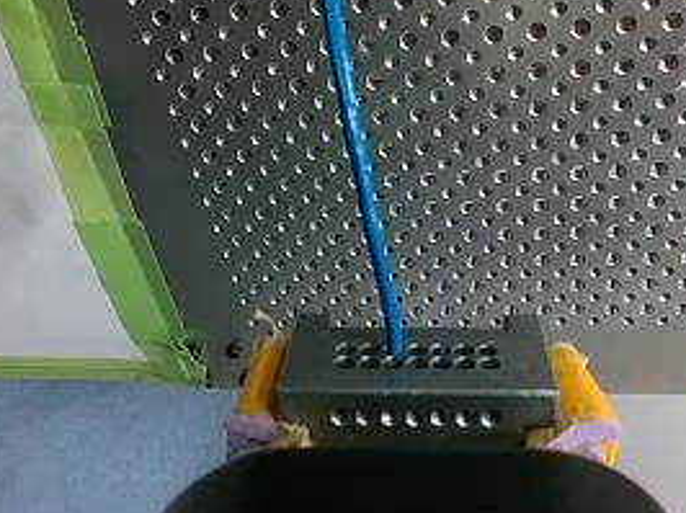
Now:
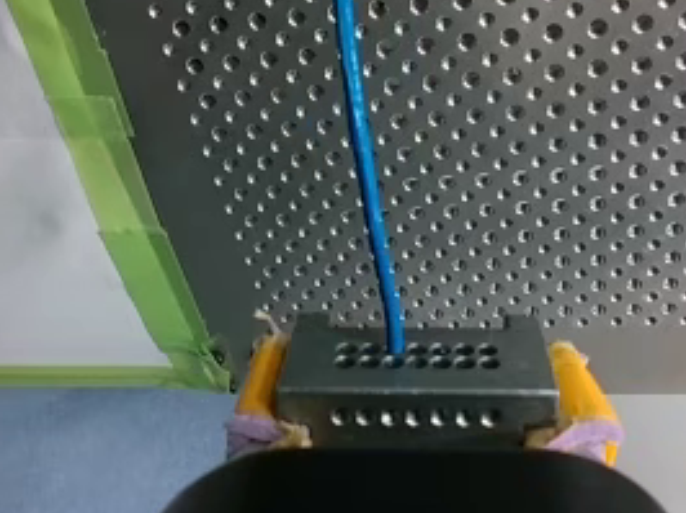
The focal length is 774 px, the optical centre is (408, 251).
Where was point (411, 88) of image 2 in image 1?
[393, 84]
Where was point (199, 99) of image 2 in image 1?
[179, 89]
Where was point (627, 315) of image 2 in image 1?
[605, 315]
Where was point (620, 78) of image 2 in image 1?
[602, 78]
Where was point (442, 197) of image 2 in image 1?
[423, 194]
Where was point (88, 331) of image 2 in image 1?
[62, 323]
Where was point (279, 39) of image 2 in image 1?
[261, 31]
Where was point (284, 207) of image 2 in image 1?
[264, 201]
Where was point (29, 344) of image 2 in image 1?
[1, 335]
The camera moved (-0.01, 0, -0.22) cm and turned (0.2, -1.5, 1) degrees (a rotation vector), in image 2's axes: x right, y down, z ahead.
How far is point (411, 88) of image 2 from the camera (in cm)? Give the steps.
In image 1: (393, 84)
Lens distortion: small
Without the rotation = (393, 84) rotated by (-0.2, 1.5, -1) degrees = (410, 87)
Disparity in x = 410 − 411 = -1 px, too small to triangulate
Estimated depth ≈ 39.0 cm
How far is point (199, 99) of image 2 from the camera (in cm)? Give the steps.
In image 1: (179, 89)
Lens distortion: small
Without the rotation = (179, 89) rotated by (-0.2, 1.5, -1) degrees = (198, 97)
Disparity in y = 97 − 99 = -2 px, too small to triangulate
Estimated depth ≈ 41.0 cm
